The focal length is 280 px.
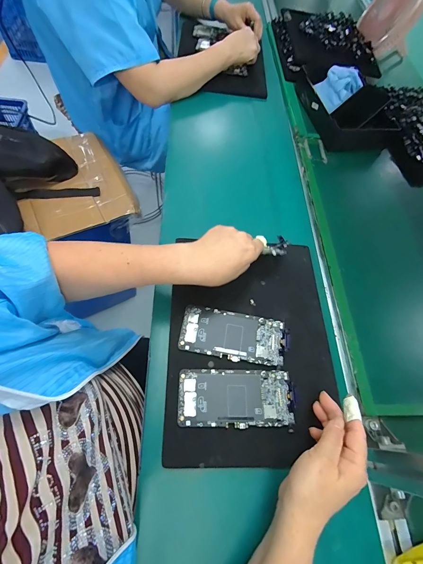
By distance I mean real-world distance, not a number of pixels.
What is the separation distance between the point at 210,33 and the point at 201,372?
3.231 ft

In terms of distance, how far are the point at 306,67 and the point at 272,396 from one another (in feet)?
2.548

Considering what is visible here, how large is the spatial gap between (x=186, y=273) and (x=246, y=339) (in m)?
0.144

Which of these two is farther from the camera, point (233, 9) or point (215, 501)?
point (233, 9)

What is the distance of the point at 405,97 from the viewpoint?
0.728 metres

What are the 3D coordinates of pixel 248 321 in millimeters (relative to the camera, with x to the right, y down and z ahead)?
(59, 62, 439)

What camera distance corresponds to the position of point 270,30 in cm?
84.5

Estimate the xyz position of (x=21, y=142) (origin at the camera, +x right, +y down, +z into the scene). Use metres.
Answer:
(-0.475, -0.349, 0.694)

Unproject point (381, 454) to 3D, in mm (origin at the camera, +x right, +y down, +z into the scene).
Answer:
(212, 215, 346)

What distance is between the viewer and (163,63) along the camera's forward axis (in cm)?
64.5

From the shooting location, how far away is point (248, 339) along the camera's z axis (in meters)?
0.425

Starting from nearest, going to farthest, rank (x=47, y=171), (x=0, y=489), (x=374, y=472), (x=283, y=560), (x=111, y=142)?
1. (x=0, y=489)
2. (x=283, y=560)
3. (x=374, y=472)
4. (x=47, y=171)
5. (x=111, y=142)

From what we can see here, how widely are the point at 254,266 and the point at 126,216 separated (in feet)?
1.296

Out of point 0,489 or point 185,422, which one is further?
point 185,422

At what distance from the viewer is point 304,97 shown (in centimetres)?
69.1

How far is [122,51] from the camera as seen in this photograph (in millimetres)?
609

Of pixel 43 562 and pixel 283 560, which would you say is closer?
pixel 43 562

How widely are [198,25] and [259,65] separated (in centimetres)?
25.9

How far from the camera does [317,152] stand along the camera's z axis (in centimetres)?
63.9

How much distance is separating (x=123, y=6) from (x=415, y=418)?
3.043ft

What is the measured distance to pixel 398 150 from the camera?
65.5 centimetres

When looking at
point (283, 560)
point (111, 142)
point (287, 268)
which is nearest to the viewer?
point (283, 560)

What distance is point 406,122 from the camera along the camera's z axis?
0.679 meters
